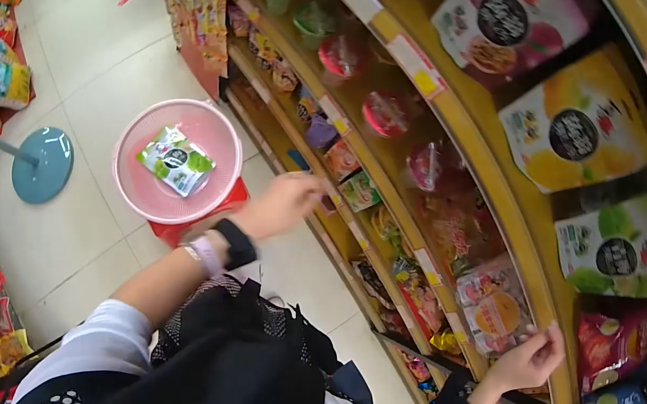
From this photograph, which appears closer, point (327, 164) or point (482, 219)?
point (482, 219)

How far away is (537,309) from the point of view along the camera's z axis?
386mm

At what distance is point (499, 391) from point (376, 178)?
44.3 cm

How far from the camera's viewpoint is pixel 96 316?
23.9cm

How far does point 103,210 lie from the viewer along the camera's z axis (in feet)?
3.697

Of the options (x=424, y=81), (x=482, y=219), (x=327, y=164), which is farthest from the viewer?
(x=327, y=164)

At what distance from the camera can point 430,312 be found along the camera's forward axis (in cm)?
82.8

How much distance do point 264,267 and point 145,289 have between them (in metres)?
0.961

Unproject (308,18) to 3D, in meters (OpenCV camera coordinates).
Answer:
(-0.017, -0.351, 0.558)

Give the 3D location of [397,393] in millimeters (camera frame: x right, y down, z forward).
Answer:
(367, 844, 1284)

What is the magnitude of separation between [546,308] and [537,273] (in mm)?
63

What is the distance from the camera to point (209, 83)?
1.193 m

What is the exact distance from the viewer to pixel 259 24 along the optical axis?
654 millimetres

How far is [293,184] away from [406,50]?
0.765ft

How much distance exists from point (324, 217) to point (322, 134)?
1.436ft

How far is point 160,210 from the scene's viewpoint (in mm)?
771

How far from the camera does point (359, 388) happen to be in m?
0.354

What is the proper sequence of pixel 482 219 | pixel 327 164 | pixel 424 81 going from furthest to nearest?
pixel 327 164, pixel 482 219, pixel 424 81

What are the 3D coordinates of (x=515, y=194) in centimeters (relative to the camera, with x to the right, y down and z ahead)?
(24.9, -1.8, 37.2)

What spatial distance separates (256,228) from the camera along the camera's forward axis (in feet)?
1.295

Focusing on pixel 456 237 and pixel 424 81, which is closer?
pixel 424 81

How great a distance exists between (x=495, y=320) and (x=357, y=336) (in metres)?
0.859
